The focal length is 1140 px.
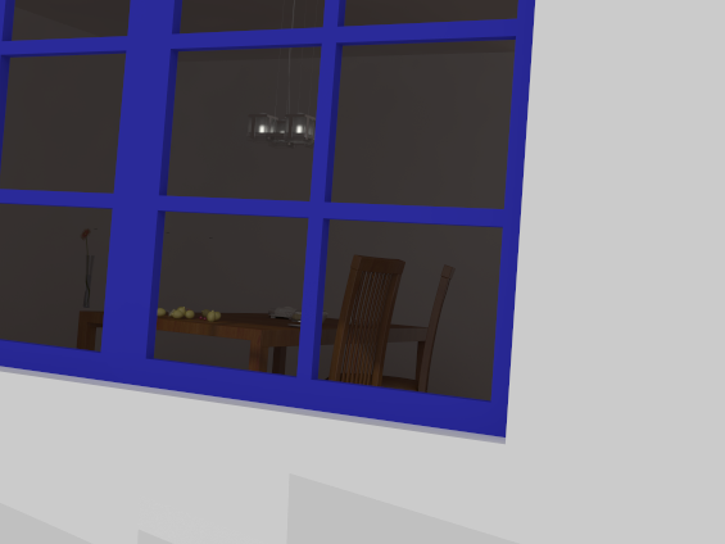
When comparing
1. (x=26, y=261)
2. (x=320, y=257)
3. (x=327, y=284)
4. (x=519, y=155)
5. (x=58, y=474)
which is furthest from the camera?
(x=327, y=284)

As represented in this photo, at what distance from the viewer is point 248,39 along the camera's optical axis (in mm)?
2244

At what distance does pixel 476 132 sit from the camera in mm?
7456

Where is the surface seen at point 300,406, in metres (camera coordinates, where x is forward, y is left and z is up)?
(2.16, 0.12, -0.25)

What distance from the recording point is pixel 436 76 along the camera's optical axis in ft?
24.9

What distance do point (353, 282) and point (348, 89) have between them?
3.53m

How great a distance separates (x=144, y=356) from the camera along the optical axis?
7.61 feet

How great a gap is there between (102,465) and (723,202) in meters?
1.27

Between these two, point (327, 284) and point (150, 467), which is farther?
point (327, 284)

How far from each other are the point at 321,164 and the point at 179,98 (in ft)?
21.3

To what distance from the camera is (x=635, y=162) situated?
1836 millimetres

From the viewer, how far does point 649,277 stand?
1.82 meters

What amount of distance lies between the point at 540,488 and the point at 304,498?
43 cm

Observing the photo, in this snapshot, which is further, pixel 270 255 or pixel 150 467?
pixel 270 255

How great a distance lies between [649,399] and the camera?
1814 millimetres

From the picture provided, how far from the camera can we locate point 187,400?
2172mm

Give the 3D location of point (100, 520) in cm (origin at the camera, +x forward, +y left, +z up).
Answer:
(225, 52, -49)

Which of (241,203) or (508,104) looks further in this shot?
(508,104)

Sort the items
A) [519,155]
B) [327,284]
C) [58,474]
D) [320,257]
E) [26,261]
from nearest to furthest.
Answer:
[519,155], [320,257], [58,474], [26,261], [327,284]

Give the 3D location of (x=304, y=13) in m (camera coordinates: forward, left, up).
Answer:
(6.63, 0.34, 1.52)

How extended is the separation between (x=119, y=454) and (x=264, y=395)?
0.32 m

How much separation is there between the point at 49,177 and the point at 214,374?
5423mm

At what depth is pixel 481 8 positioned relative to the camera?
6266 mm
